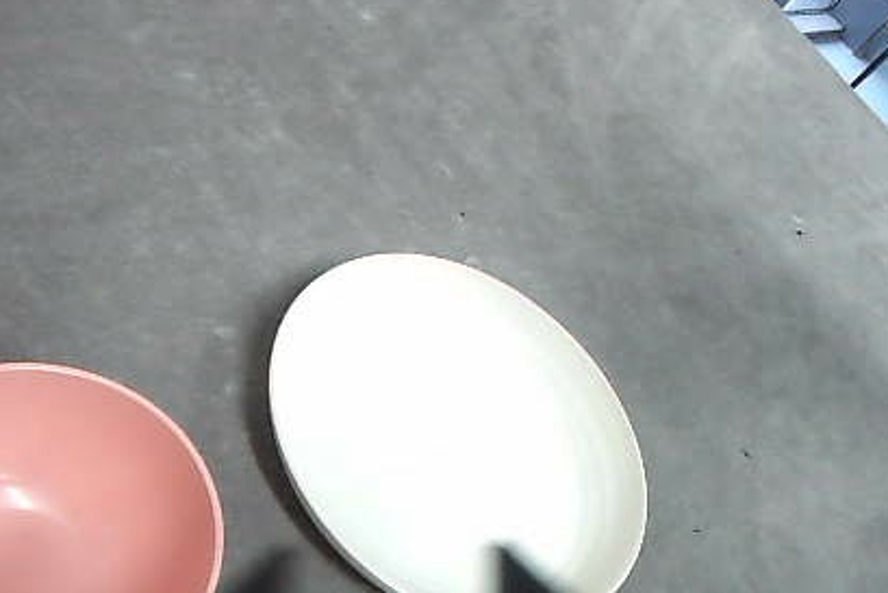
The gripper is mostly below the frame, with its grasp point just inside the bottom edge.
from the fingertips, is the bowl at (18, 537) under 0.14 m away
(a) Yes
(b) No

b

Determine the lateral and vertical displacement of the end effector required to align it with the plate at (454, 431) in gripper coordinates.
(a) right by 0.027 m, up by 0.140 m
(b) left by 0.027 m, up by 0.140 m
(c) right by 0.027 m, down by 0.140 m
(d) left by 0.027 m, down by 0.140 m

c

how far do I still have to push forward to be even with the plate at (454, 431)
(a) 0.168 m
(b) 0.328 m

b

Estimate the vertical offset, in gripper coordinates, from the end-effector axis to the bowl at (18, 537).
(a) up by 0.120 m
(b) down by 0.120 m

b

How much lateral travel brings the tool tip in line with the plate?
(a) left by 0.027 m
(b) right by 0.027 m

b

